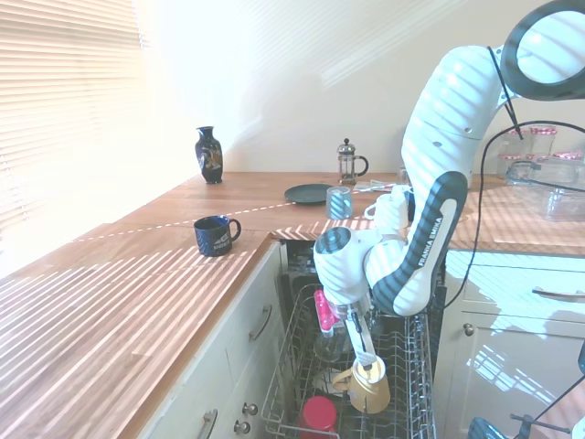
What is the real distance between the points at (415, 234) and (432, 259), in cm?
5.1
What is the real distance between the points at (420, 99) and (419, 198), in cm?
14.8
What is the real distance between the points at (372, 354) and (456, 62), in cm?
51.5
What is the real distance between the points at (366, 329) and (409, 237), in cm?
22.6
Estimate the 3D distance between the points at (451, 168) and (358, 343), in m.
0.359
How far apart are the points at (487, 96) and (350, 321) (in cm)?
45.3
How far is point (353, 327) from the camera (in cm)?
69.8
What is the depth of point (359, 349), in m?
0.683
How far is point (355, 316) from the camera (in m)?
0.696
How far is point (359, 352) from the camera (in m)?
0.686
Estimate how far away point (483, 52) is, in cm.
48.2
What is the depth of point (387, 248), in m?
0.636
